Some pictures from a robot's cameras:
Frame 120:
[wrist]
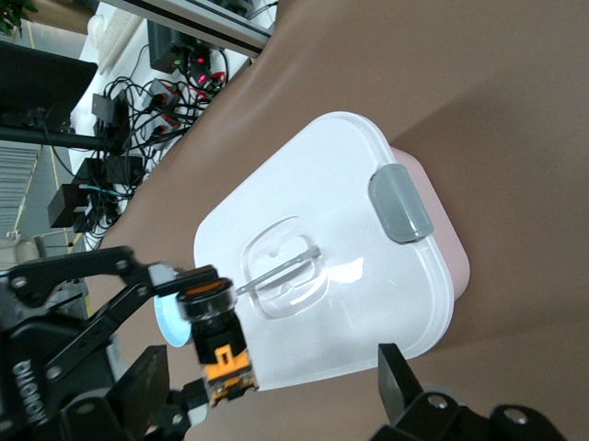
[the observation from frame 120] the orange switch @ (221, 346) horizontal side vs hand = Left
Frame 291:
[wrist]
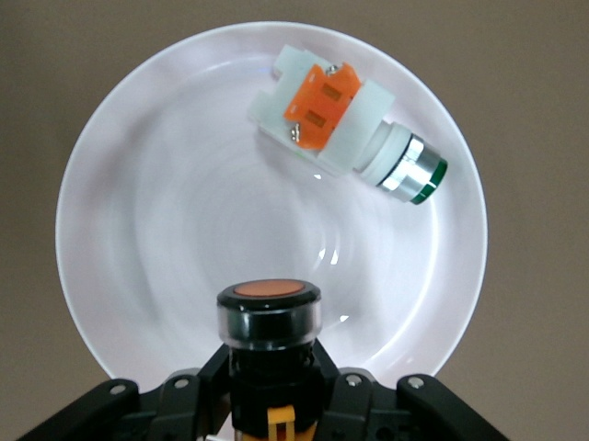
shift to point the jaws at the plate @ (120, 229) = 7.1 centimetres left, then 5.6 centimetres up
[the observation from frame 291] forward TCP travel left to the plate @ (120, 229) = 0.8 centimetres
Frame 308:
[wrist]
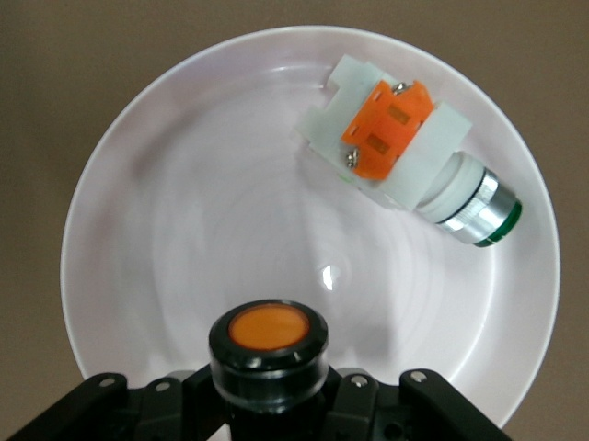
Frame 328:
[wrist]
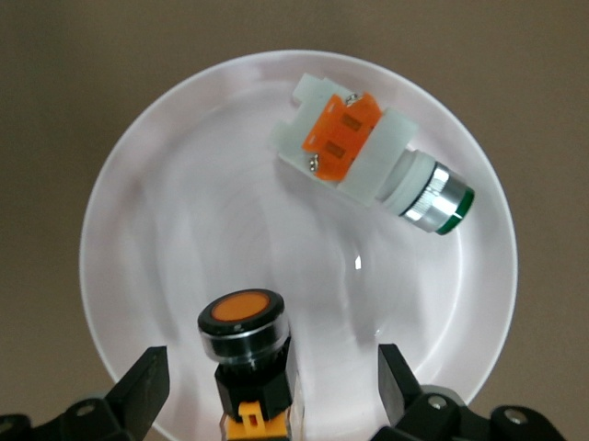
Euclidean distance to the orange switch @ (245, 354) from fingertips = 3.9 centimetres
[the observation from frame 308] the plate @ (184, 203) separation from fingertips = 7.8 centimetres
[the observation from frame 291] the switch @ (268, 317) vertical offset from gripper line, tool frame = 3.8 centimetres up
